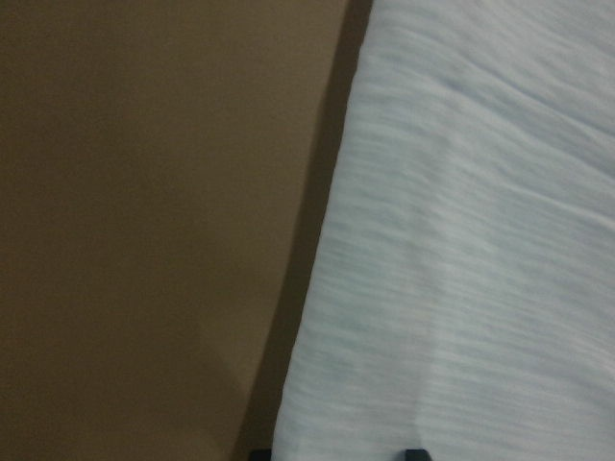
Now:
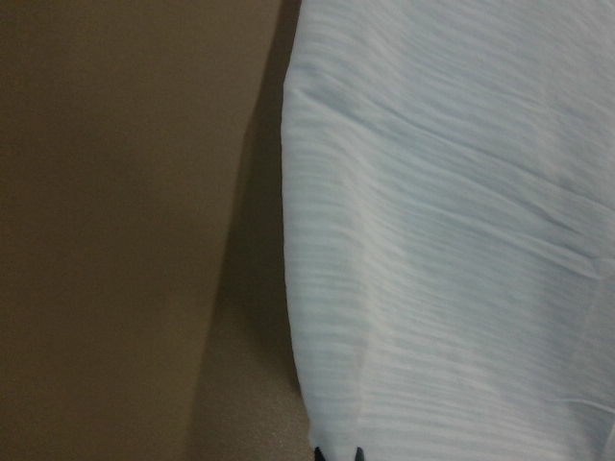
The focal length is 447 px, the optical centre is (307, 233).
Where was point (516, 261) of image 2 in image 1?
out of view
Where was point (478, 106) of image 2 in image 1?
[597, 73]
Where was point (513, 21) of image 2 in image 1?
out of view
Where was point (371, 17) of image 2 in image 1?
out of view
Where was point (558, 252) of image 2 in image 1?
out of view
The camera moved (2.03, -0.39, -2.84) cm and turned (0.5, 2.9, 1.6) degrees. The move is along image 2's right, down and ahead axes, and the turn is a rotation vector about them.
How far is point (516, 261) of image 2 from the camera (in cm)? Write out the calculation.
Same point in image 1: out of view, so can't triangulate
Estimated depth: about 20.3 cm
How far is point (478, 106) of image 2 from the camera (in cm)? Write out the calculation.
Same point in image 1: (597, 73)
Lens distortion: small
Without the rotation = (597, 73) rotated by (-0.5, -2.9, -1.6) degrees = (561, 75)
Disparity in x = 561 - 478 = 83 px
Pixels from centre = 561 - 307 = 254 px
Depth = (focal length * move right - pixels from centre * move ahead) / disparity = (447 * 2.03 - 254 * (-2.84)) / 83 = (907.41 - (-721.36)) / 83 = 1628.77 / 83 = 19.6 cm
